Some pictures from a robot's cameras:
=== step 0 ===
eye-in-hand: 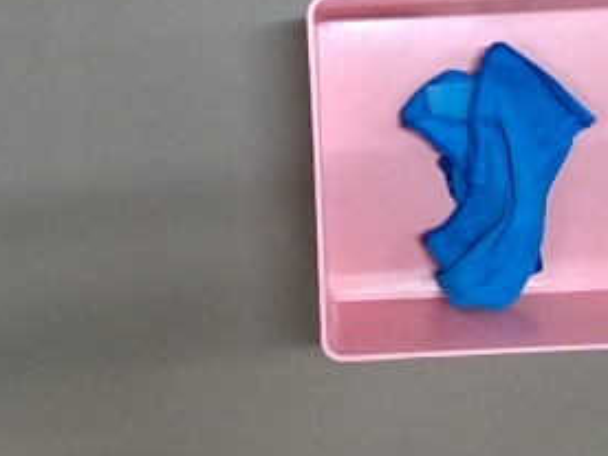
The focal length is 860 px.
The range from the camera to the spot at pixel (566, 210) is 65.8 cm.
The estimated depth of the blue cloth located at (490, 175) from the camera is 61.8 cm.
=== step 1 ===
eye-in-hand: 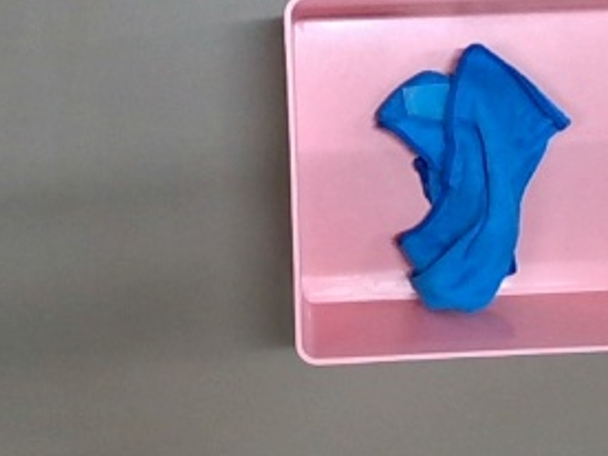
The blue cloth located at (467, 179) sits 61.6 cm from the camera.
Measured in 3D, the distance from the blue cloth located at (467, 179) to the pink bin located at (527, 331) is 11.4 cm.
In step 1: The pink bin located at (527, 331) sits 61.0 cm from the camera.
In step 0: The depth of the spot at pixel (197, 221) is 65.2 cm.
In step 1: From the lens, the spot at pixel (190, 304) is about 65.7 cm away.
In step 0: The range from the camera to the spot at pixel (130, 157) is 64.0 cm.
